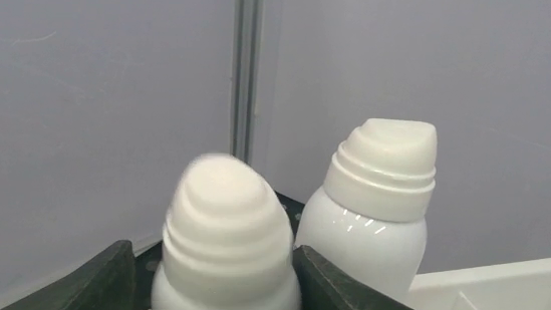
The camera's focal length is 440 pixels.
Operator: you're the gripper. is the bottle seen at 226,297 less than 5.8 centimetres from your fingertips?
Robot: Yes.
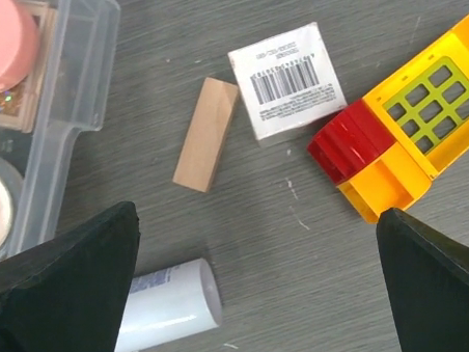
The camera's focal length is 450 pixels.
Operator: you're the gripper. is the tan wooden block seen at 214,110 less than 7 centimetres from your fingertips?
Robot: No.
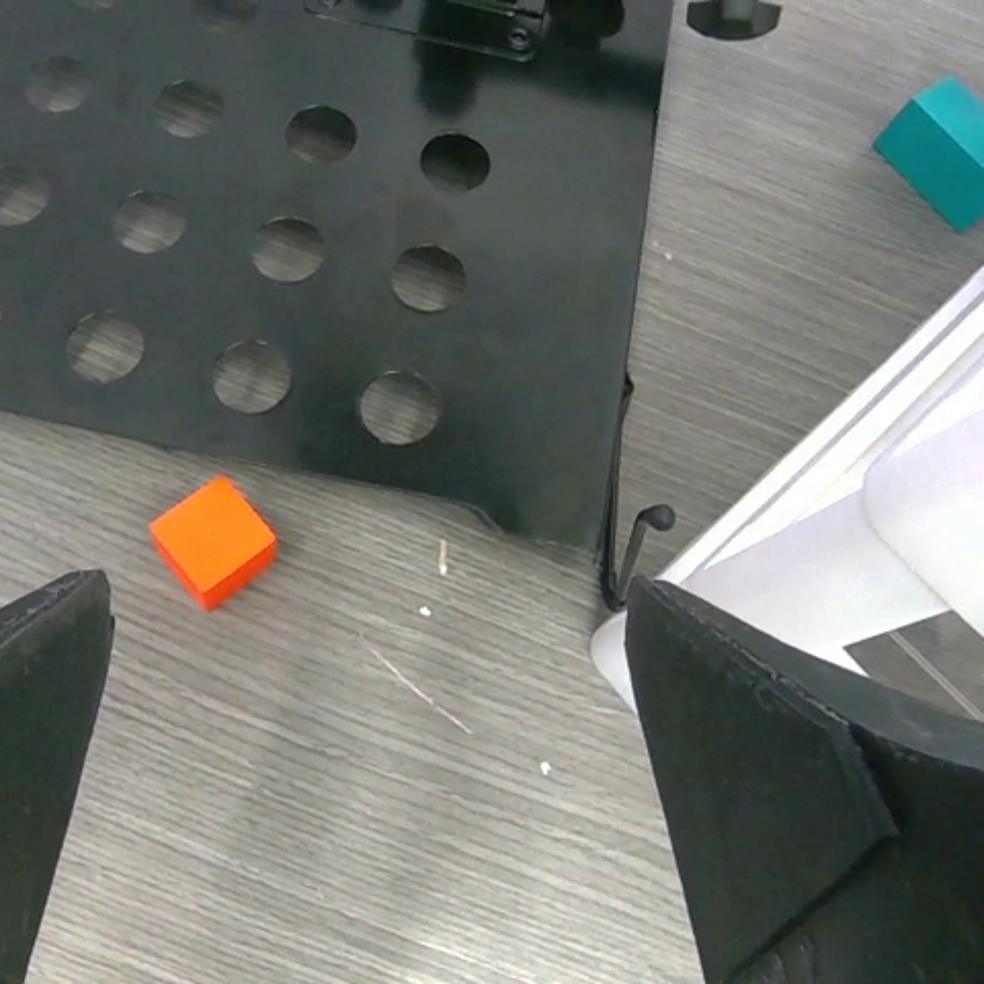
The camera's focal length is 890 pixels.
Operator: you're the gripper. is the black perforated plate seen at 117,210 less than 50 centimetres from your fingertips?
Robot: Yes.
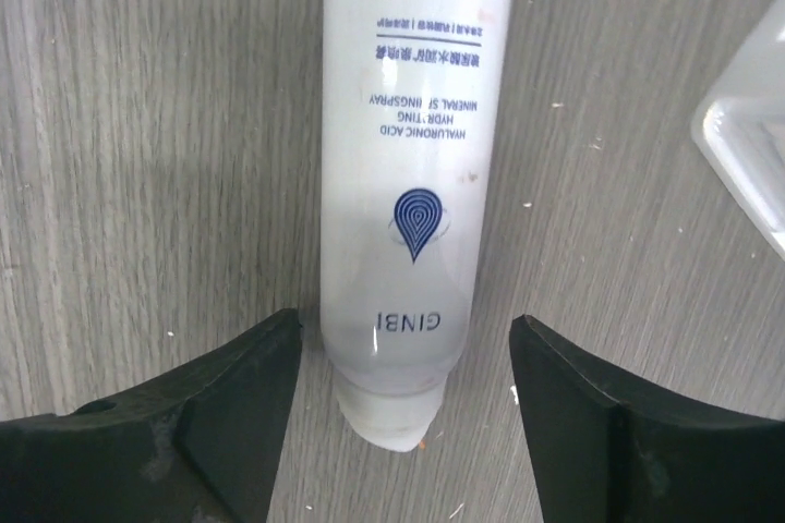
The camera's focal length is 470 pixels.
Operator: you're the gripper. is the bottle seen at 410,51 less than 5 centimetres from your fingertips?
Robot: No.
